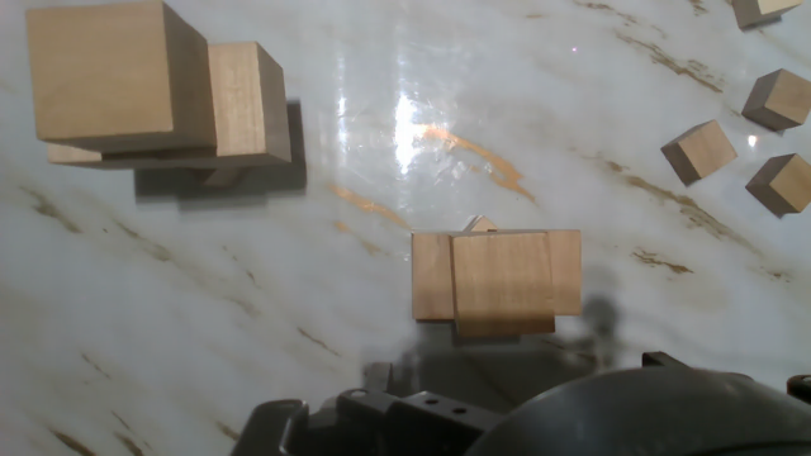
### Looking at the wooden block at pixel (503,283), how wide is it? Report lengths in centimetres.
4.8cm

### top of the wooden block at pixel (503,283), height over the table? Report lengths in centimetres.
14.4cm

